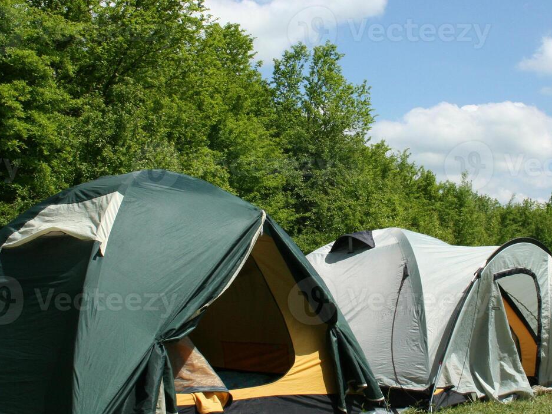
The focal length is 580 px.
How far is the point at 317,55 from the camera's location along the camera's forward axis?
2778 centimetres

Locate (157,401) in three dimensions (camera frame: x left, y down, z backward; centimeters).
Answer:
(101, 166, -507)

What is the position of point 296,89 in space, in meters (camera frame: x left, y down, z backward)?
(-0.99, -5.76, -28.05)

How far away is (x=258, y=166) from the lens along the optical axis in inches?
770

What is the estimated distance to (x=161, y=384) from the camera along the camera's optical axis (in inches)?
201

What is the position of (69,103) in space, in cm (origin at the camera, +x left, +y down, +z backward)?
(453, -229, -1291)

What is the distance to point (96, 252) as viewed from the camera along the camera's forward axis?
5.34 metres

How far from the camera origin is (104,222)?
5.52 m

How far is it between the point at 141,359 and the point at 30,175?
8.55 meters

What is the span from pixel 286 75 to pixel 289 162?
301 inches

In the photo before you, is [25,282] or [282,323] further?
[282,323]

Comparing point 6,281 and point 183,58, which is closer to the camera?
point 6,281

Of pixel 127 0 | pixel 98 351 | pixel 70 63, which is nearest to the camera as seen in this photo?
pixel 98 351

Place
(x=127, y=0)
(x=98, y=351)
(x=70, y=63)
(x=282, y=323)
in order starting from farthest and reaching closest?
1. (x=127, y=0)
2. (x=70, y=63)
3. (x=282, y=323)
4. (x=98, y=351)

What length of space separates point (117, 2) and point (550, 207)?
98.7 feet

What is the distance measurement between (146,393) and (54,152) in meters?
8.91

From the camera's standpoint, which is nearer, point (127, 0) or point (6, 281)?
point (6, 281)

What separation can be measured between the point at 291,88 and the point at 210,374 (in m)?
23.6

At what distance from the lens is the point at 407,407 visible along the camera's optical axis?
665cm

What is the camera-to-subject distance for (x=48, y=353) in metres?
5.04

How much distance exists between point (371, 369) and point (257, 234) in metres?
2.23

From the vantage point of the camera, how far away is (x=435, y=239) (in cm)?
881

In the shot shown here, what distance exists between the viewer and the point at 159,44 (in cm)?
1624
